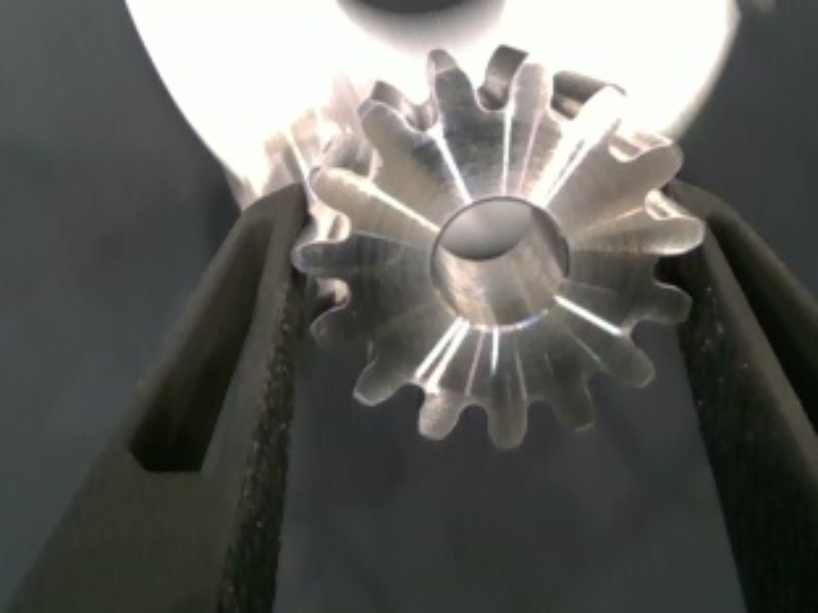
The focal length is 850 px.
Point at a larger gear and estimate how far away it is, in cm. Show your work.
Pixel: (499, 250)
Edge pixels: (310, 185), (677, 319)
Size in the image = √((677 − 310)² + (319 − 185)²) = 391 px
Actual size ≈ 4.8 cm
Depth = focal length × actual size / size in the image = 850 × 4.8 / 391 = 10.4 cm
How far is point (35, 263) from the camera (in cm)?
22.0
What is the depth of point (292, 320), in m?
0.10
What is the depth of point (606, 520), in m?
0.24
